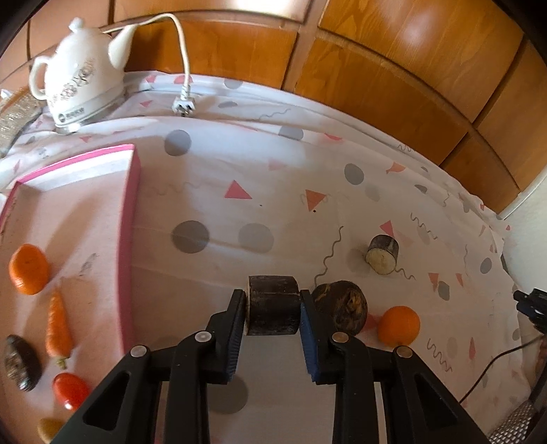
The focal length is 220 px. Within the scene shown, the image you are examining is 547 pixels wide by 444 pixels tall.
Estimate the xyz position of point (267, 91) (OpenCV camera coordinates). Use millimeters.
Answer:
(-9, -219, 315)

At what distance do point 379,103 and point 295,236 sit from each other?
1.039 feet

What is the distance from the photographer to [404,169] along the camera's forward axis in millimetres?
277

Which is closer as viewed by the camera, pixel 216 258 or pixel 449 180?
pixel 216 258

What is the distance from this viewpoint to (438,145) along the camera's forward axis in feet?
1.135

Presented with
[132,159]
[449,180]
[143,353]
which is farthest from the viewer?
[449,180]

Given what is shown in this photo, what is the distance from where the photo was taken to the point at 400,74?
0.861 ft

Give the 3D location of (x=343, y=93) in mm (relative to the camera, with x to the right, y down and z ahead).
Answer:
(124, -231, 320)

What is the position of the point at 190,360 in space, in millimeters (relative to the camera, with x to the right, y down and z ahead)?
(-28, 45, 57)

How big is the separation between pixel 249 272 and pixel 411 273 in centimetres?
19.0

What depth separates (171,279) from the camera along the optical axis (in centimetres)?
14.0

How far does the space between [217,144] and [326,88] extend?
23.5 centimetres

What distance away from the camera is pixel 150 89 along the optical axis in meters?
0.294

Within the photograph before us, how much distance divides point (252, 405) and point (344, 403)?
0.332ft

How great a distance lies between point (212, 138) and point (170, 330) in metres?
0.195

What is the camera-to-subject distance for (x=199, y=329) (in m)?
0.127

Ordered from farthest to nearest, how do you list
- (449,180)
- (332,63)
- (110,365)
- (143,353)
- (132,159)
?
(449,180)
(332,63)
(132,159)
(110,365)
(143,353)

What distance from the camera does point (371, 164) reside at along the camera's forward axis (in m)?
0.277

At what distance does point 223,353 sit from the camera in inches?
2.54

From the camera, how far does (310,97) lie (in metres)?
0.339

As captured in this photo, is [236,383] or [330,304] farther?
[330,304]

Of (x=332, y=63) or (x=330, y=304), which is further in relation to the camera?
(x=332, y=63)

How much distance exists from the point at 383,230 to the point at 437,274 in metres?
0.109
